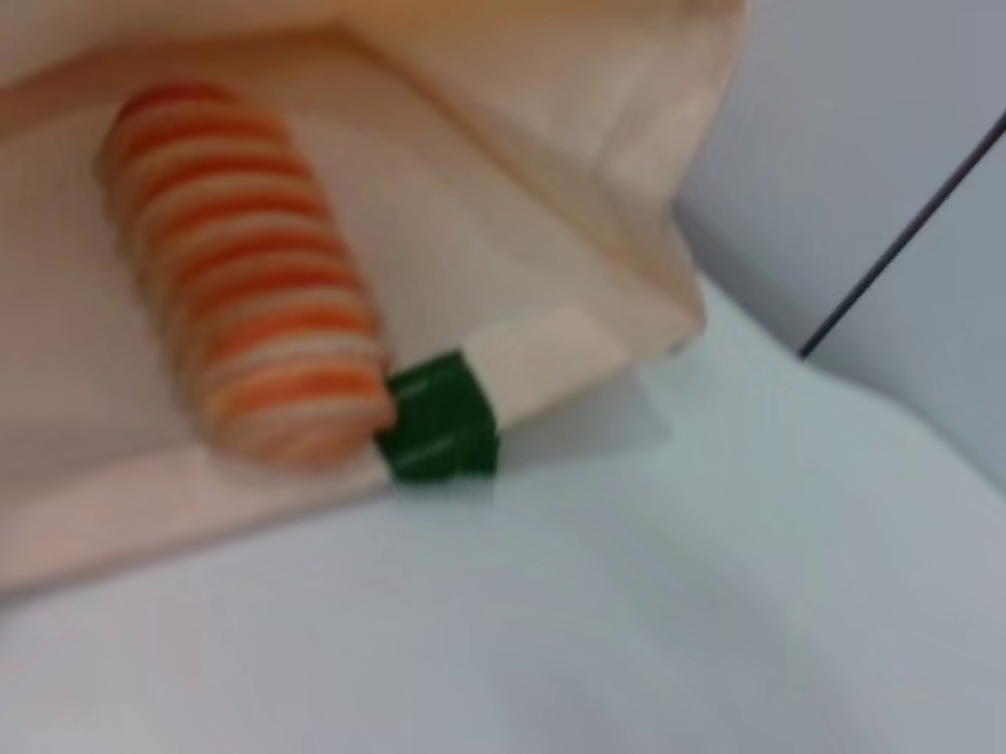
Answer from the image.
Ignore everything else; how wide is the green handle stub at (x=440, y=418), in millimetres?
32 mm

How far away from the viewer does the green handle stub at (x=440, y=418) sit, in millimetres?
298 mm

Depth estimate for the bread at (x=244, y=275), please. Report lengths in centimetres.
29.0 cm

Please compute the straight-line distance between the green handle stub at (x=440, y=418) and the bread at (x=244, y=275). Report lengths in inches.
2.9 in

